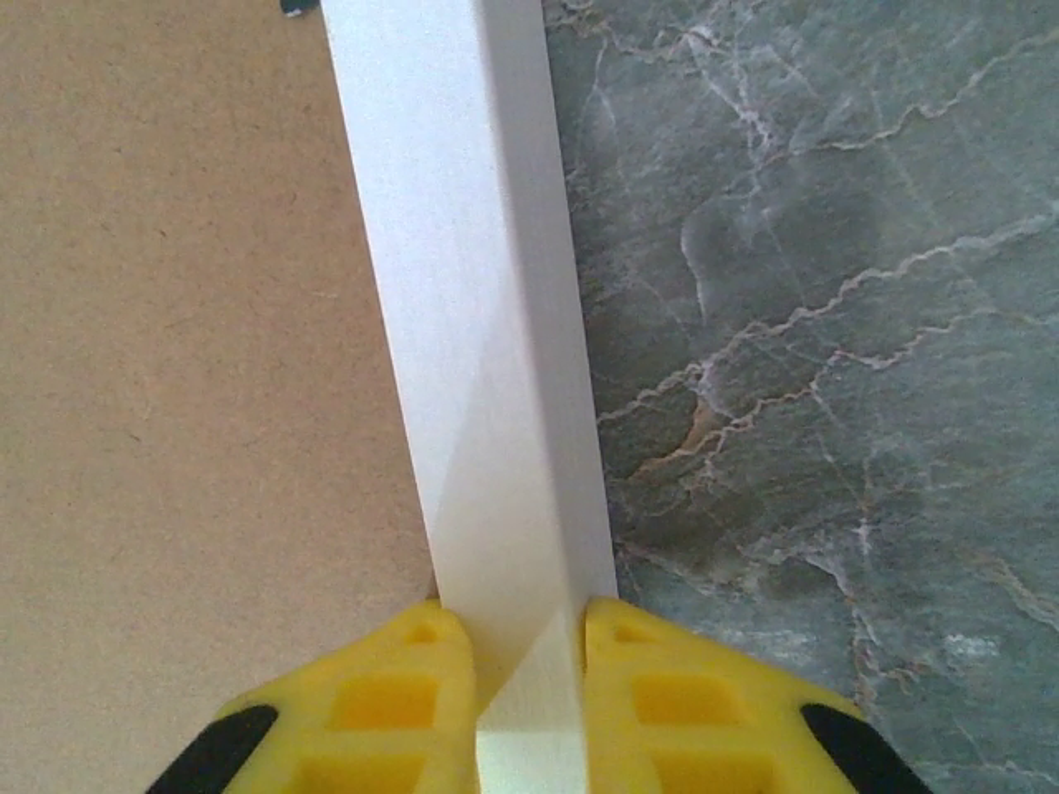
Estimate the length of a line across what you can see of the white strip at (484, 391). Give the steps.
True size: about 2.7 cm
Endpoints: (400, 402), (587, 378)
Size in the image = sqrt((587 - 400)^2 + (402 - 378)^2) = 189 px
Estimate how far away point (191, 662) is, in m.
0.14
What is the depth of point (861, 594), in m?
0.10
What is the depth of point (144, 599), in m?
0.14
